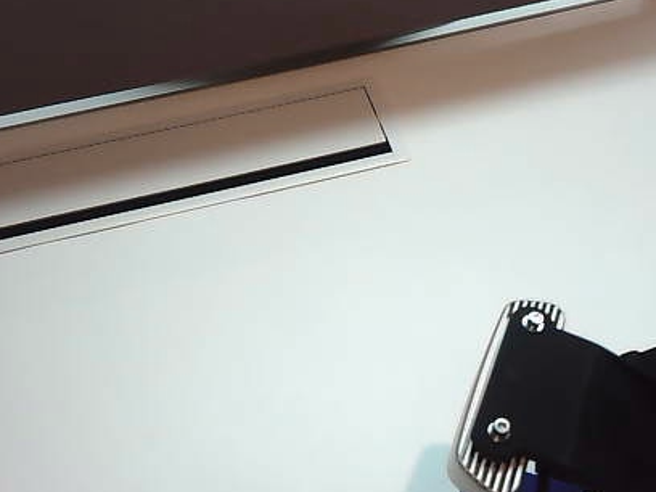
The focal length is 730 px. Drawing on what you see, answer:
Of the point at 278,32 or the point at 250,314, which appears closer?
the point at 250,314

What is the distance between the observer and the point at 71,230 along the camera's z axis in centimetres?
60.5

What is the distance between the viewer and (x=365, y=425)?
0.463 meters

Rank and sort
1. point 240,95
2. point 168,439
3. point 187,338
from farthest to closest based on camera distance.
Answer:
point 240,95 > point 187,338 > point 168,439

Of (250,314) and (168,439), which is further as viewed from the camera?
(250,314)

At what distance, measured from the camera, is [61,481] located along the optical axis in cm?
46.0

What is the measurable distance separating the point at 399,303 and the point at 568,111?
0.839 feet

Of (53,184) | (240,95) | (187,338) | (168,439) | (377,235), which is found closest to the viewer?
(168,439)

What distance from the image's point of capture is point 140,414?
0.486m

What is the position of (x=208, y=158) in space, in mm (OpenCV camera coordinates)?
(-104, -76, 647)

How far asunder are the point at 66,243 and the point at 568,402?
0.463 metres

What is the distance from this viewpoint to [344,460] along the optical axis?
0.448m

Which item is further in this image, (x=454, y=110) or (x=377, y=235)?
(x=454, y=110)

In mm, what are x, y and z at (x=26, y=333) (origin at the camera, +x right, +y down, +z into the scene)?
(-218, 64, 541)

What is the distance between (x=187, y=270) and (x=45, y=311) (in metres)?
0.106

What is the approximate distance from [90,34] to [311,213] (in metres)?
0.238

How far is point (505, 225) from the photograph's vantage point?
56.1 centimetres

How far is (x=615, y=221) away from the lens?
1.816 feet

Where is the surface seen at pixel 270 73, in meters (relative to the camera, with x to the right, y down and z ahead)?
(-0.055, -0.168, 0.720)

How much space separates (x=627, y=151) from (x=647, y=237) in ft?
0.310

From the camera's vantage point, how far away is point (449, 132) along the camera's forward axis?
25.16 inches

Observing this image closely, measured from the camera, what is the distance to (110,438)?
1.563 feet

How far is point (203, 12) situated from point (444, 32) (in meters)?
0.247
